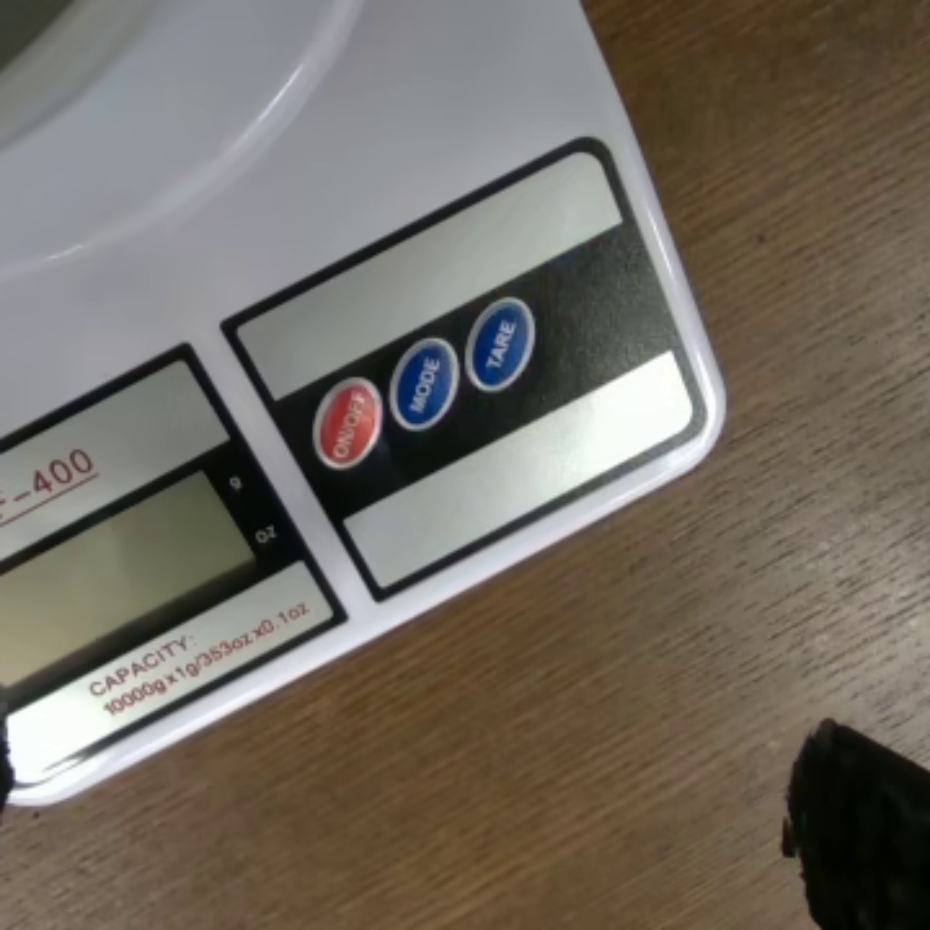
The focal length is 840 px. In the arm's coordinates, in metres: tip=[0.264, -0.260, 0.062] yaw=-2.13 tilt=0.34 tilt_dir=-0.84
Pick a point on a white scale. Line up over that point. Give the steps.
White scale: at (466, 388)
Where the gripper would land: (379, 612)
Offset right in the image: about 0.015 m
Offset up in the image: about 0.040 m
Image right, in the arm's axes = (cos(yaw), sin(yaw)) = (cos(-2.13), sin(-2.13)) = (-0.531, -0.848)
Image up, in the arm's axes = (-sin(yaw), cos(yaw)) = (0.848, -0.531)
Move = offset right * image right + offset up * image up = 0.015 * (-0.531, -0.848) + 0.040 * (0.848, -0.531) = (0.026, -0.034) m
New position = tip + move = (0.264, -0.260) + (0.026, -0.034) = (0.290, -0.294) m
Length of the move = sqrt(0.026^2 + (-0.034)^2) = 0.043 m
Lined up before the move (within 0.02 m)? 0.043 >= 0.02, so no
